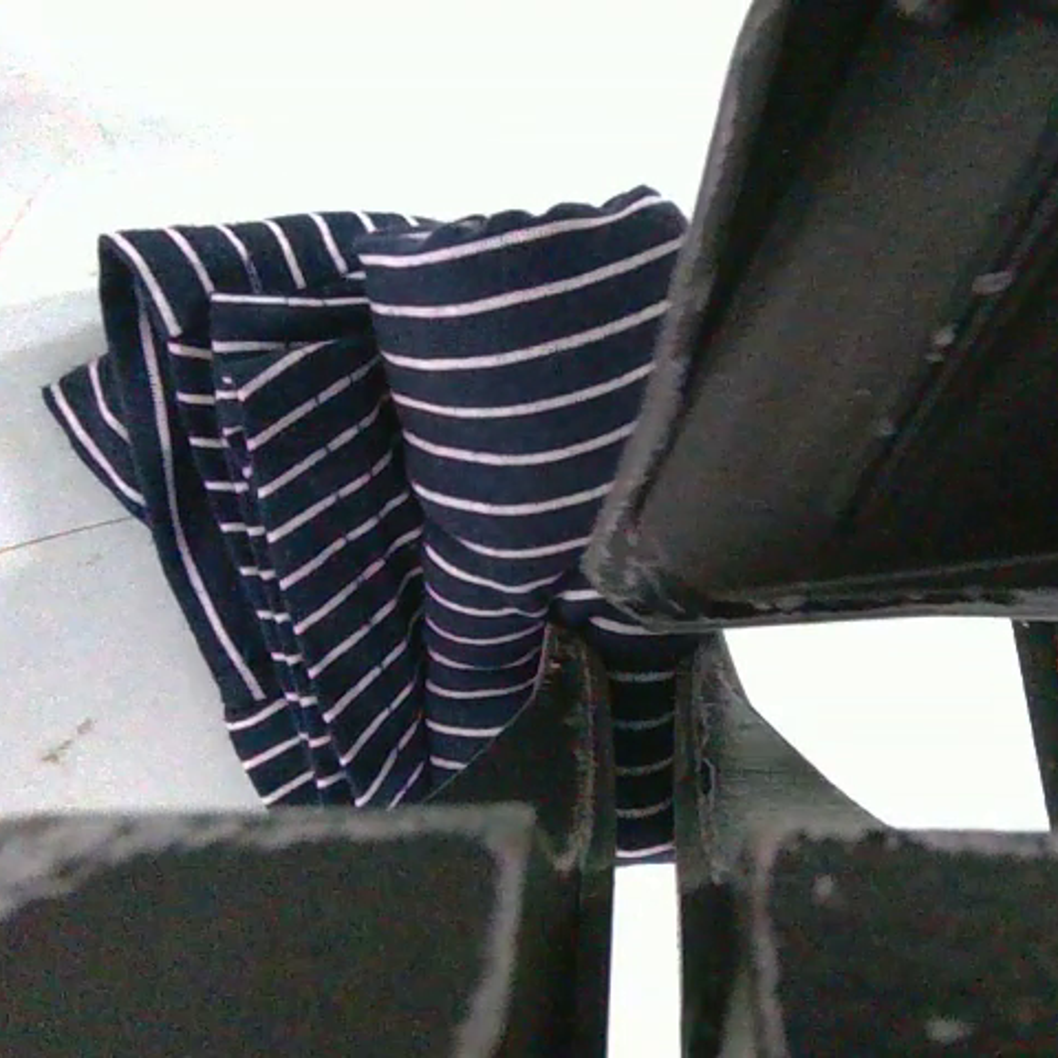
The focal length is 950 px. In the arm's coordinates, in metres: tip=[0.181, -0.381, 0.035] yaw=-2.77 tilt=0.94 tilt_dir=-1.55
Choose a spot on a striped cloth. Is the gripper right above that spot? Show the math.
Striped cloth: at (351, 408)
Going straight down, the gripper lands at: (594, 634)
Error right in the picture ≈ -0.045 m
Error up in the picture ≈ 0.036 m
Picture right, in the arm's axes = (cos(yaw), sin(yaw)) = (cos(-2.77), sin(-2.77)) = (-0.932, -0.363)
Picture up, in the arm's axes = (-sin(yaw), cos(yaw)) = (0.363, -0.932)
Move = error right × picture right + error up × picture up = -0.045 × (-0.932, -0.363) + 0.036 × (0.363, -0.932) = (0.055, -0.017) m
New position = tip + move = (0.181, -0.381) + (0.055, -0.017) = (0.236, -0.398) m
Distance to move = √(0.055² + (-0.017)²) = 0.058 m
Lined up (within 0.02 m)? 0.058 ≥ 0.02, so no
